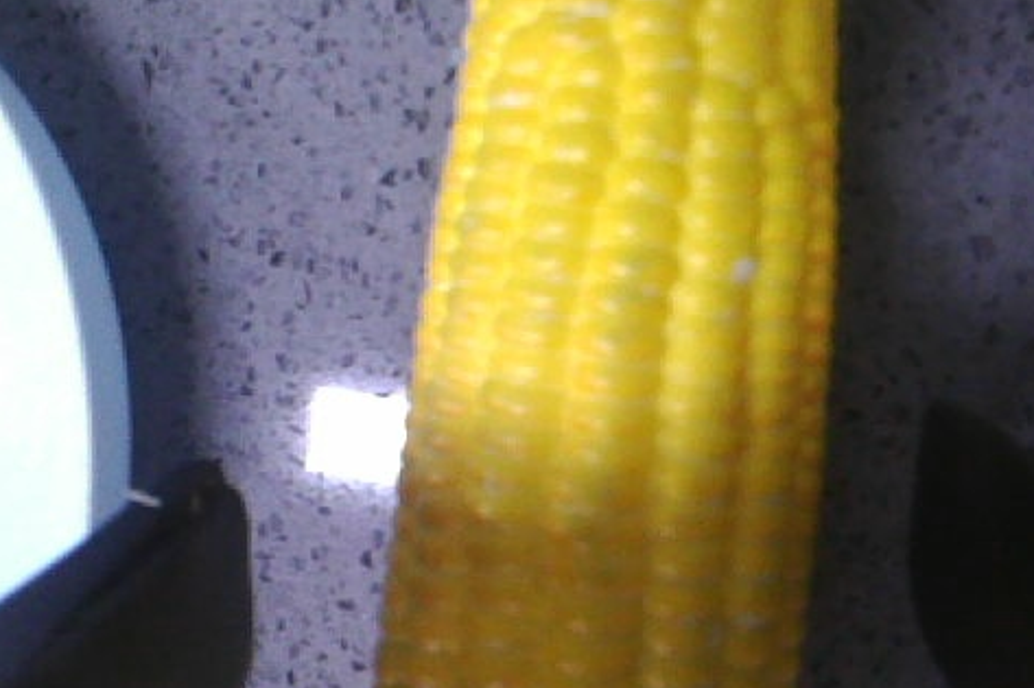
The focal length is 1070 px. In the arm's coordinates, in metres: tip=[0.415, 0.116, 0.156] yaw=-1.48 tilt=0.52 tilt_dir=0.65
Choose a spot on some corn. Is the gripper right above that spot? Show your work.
Corn: pixel (600, 573)
Going straight down, the gripper lands at: (593, 532)
Error right in the picture: about 0.005 m
Error up in the picture: about -0.001 m
Picture right, in the arm's axes = (cos(yaw), sin(yaw)) = (cos(-1.48), sin(-1.48)) = (0.091, -0.996)
Picture up, in the arm's axes = (-sin(yaw), cos(yaw)) = (0.996, 0.091)
Move = error right * picture right + error up * picture up = 0.005 * (0.091, -0.996) + (-0.001) * (0.996, 0.091) = (-0.001, -0.005) m
New position = tip + move = (0.415, 0.116) + (-0.001, -0.005) = (0.414, 0.111) m
Distance to move = sqrt((-0.001)^2 + (-0.005)^2) = 0.005 m
Lined up (within 0.02 m)? 0.005 < 0.02, so yes
